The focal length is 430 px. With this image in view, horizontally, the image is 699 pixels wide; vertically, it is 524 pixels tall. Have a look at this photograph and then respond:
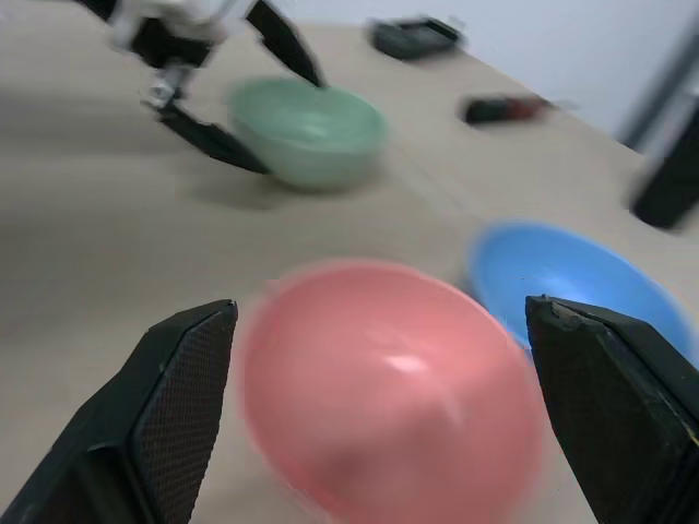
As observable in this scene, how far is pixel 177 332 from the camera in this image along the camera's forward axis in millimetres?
76

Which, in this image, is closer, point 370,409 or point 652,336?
point 652,336

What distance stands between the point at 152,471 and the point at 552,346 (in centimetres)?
7.5

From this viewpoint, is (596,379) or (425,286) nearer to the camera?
(596,379)

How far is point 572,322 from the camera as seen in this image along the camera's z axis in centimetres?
8.1

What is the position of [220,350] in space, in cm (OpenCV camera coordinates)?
(-2.6, 1.9, 9.0)

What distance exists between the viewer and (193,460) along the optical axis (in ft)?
0.244

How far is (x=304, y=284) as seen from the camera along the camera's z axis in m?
0.222

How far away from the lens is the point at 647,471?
0.199 feet

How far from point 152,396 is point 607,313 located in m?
0.079

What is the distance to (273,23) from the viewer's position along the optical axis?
0.979ft

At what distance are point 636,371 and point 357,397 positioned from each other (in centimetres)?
17.1

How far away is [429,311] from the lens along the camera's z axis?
0.238 metres

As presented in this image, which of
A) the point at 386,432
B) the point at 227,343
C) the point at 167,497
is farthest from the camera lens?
the point at 386,432

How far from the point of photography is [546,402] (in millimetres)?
90

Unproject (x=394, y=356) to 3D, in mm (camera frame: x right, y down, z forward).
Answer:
(28, 53, 239)

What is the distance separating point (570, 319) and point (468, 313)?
150 mm

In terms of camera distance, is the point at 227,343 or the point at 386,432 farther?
the point at 386,432

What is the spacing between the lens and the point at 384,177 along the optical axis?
1.314 feet

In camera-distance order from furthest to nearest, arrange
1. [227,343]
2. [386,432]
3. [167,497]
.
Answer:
1. [386,432]
2. [227,343]
3. [167,497]

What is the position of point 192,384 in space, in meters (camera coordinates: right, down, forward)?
(-0.026, 0.021, 0.074)

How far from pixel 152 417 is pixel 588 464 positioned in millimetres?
72
